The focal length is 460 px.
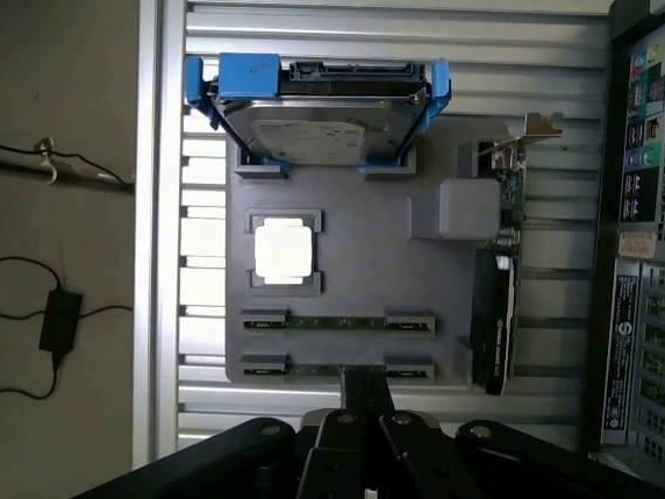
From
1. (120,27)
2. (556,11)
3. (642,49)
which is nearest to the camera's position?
(642,49)

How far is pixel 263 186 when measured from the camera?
0.35m

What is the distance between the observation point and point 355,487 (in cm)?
7.8

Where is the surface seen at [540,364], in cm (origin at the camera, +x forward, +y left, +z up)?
(36.4, -16.6, -9.2)

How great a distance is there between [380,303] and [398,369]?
5.1 centimetres

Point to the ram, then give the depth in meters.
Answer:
(305, 369), 0.358 meters

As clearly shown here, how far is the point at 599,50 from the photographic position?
355mm

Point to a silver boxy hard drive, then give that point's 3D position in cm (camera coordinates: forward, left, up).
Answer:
[317, 132], at (25.2, 0.8, 6.4)

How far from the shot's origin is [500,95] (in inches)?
14.09

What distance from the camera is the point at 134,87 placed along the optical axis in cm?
119.1

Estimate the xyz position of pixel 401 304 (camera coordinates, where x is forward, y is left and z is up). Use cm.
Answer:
(35.4, -5.3, -4.2)

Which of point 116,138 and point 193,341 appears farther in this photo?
point 116,138

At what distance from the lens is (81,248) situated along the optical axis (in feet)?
3.92

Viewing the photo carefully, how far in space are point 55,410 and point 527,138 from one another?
138.7 cm

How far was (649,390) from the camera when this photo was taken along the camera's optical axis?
325mm

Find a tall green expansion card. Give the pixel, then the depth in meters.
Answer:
(497, 318), 0.284 meters

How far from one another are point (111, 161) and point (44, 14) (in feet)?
1.41

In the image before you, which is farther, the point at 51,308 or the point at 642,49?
the point at 51,308

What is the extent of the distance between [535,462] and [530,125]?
18.6 centimetres

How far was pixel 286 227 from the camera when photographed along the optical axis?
0.34m

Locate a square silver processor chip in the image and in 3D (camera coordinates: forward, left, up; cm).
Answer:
(284, 251), at (34.1, 3.6, -0.2)
